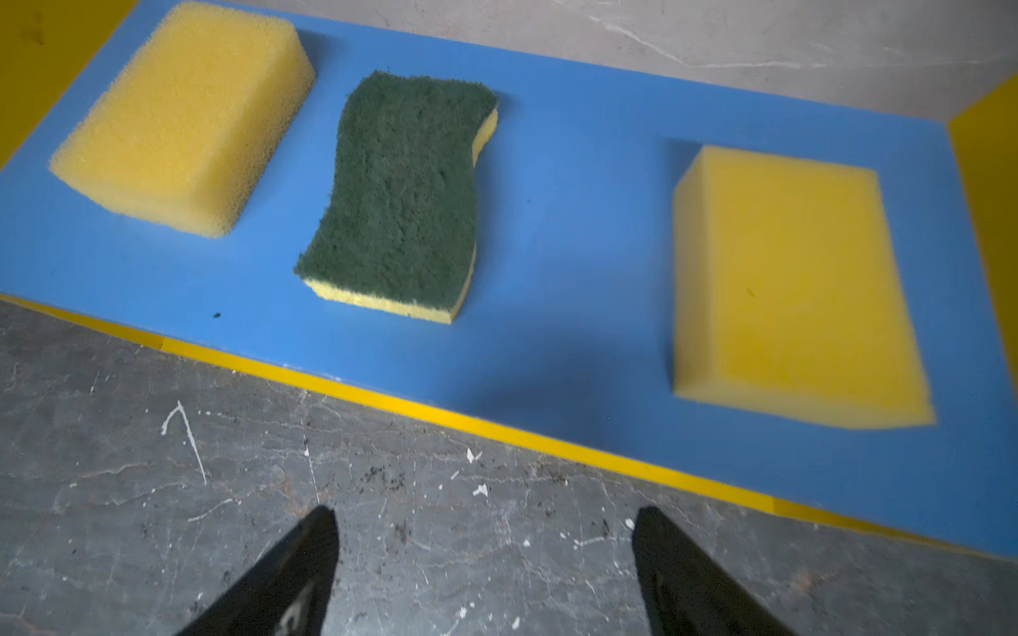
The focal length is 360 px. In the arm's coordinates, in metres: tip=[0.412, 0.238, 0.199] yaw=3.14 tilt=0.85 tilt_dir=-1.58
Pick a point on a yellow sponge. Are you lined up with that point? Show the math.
Yellow sponge: at (171, 147)
Where the gripper would land if lowered vertically: (482, 489)
Gap right in the image ≈ -0.138 m
Gap up in the image ≈ 0.139 m
Image right, in the arm's axes = (cos(yaw), sin(yaw)) = (cos(3.14), sin(3.14)) = (-1.000, 0.002)
Image up, in the arm's axes = (-sin(yaw), cos(yaw)) = (-0.002, -1.000)
Move = gap right * image right + gap up * image up = -0.138 * (-1.000, 0.002) + 0.139 * (-0.002, -1.000) = (0.138, -0.139) m
Target = tip + move = (0.412, 0.238) + (0.138, -0.139) = (0.550, 0.099) m
Length of the move = sqrt(0.138^2 + (-0.139)^2) = 0.196 m
Lined up (within 0.02 m)? 0.196 >= 0.02, so no
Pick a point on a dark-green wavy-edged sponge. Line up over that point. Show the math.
Dark-green wavy-edged sponge: at (390, 253)
Where the gripper would land if lowered vertically: (482, 489)
Gap right in the image ≈ -0.038 m
Gap up in the image ≈ 0.091 m
Image right, in the arm's axes = (cos(yaw), sin(yaw)) = (cos(3.14), sin(3.14)) = (-1.000, 0.002)
Image up, in the arm's axes = (-sin(yaw), cos(yaw)) = (-0.002, -1.000)
Move = gap right * image right + gap up * image up = -0.038 * (-1.000, 0.002) + 0.091 * (-0.002, -1.000) = (0.038, -0.091) m
Target = tip + move = (0.412, 0.238) + (0.038, -0.091) = (0.450, 0.147) m
Length of the move = sqrt(0.038^2 + (-0.091)^2) = 0.099 m
Lined up already (within 0.02 m)? 0.099 >= 0.02, so no
